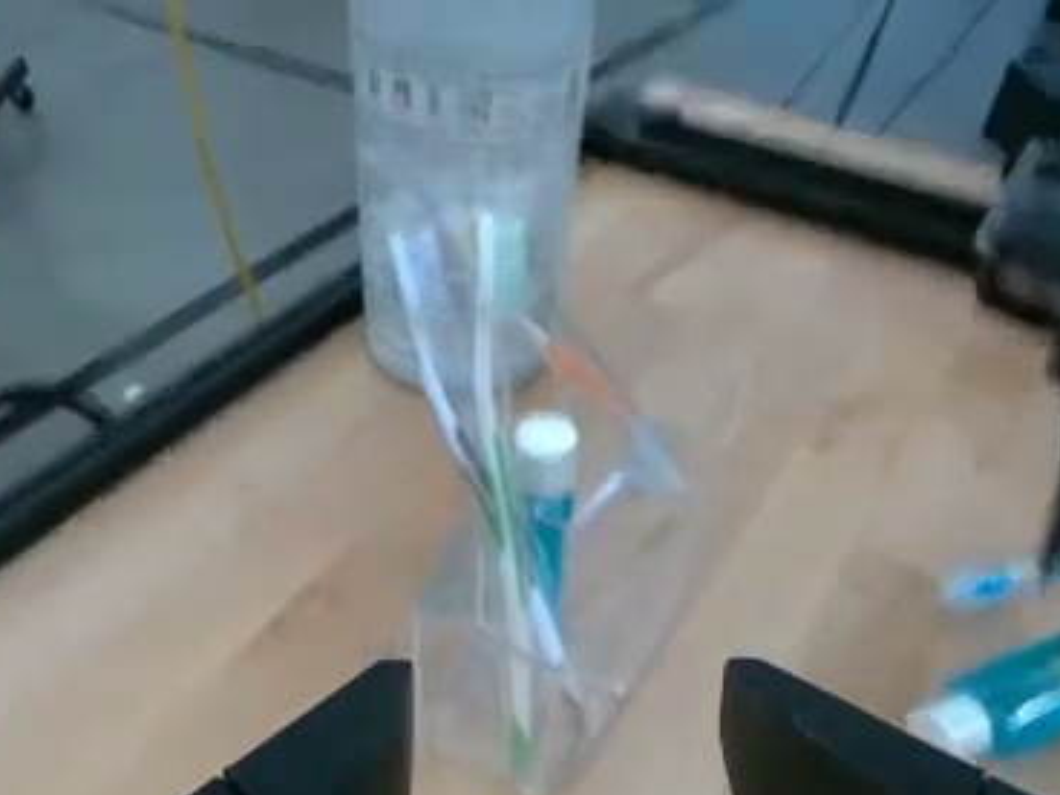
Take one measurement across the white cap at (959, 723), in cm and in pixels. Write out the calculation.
Real size ≈ 2.5 cm
Opposite edges: (923, 706), (990, 739)
Size in the image = √((990 - 923)² + (739 - 706)²) = 75 px
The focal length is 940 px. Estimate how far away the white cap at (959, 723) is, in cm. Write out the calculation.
Distance = focal length × real size / size in the image = 940 × 2.5 / 75 = 31.3 cm
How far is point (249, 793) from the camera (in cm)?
7.2
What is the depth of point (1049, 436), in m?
0.48
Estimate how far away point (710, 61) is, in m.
3.19
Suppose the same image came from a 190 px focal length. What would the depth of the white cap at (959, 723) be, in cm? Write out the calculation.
Distance = focal length × real size / size in the image = 190 × 2.5 / 75 = 6.3 cm
